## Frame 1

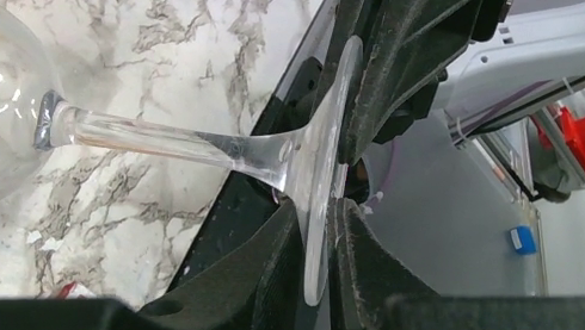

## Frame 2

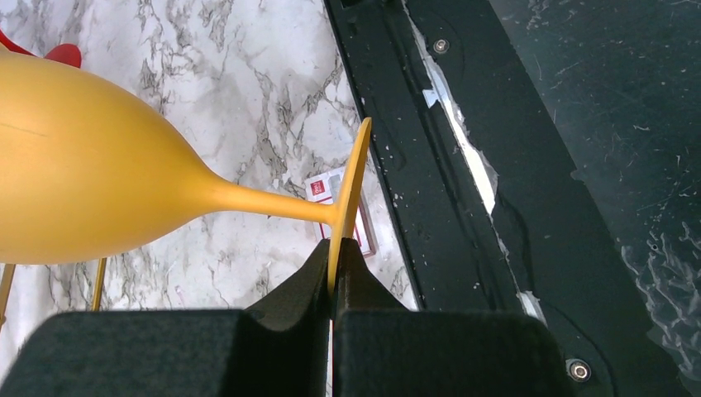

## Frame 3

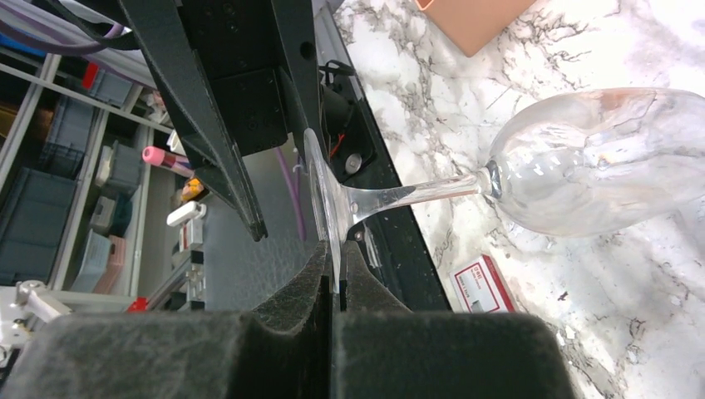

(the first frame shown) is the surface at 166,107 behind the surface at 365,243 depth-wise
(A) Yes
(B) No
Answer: (A) Yes
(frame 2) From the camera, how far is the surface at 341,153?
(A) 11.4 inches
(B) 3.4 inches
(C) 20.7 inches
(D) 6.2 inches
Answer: (A) 11.4 inches
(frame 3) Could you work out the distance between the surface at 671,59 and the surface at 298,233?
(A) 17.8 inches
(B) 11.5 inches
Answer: (A) 17.8 inches
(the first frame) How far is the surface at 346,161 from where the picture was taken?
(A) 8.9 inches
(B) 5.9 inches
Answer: (B) 5.9 inches
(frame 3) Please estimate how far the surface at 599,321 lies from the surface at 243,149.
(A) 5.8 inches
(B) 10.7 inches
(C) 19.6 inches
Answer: (B) 10.7 inches
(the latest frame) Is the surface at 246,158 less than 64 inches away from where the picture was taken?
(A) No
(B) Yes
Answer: (B) Yes
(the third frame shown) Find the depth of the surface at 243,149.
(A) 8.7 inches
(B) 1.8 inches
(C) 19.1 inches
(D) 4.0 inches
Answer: (A) 8.7 inches
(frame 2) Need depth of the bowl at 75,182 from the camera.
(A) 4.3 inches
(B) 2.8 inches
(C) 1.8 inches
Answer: (A) 4.3 inches
